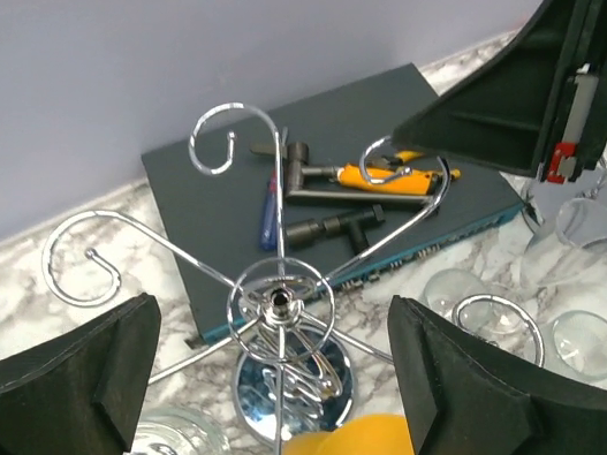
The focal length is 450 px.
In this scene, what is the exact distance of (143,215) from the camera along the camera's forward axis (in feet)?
2.116

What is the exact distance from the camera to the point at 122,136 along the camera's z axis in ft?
1.994

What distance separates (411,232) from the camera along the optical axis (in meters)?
0.574

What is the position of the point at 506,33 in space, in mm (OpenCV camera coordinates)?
(362, -346, 827)

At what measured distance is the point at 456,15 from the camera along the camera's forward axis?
2.419 ft

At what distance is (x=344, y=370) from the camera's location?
1.711 feet

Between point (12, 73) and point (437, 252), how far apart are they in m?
0.544

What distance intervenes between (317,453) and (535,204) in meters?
0.548

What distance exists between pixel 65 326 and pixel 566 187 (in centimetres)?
69.9

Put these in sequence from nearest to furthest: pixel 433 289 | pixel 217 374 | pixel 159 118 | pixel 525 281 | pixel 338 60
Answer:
1. pixel 525 281
2. pixel 217 374
3. pixel 433 289
4. pixel 159 118
5. pixel 338 60

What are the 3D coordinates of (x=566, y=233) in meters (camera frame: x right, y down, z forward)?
(0.230, 0.005, 0.398)

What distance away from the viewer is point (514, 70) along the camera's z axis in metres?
0.226

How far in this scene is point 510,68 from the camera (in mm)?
227

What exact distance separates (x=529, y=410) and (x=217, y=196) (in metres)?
0.566

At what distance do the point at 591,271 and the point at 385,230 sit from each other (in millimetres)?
280

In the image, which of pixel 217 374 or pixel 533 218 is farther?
pixel 533 218

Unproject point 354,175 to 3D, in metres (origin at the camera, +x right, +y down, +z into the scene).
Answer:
(0.066, -0.067, 0.597)

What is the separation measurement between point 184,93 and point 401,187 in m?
0.311

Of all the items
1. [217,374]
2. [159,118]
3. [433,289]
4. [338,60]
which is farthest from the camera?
[338,60]

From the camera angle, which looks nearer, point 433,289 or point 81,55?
point 81,55

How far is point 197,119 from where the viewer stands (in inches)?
25.43

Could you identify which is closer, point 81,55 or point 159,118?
point 81,55

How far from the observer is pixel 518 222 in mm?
630
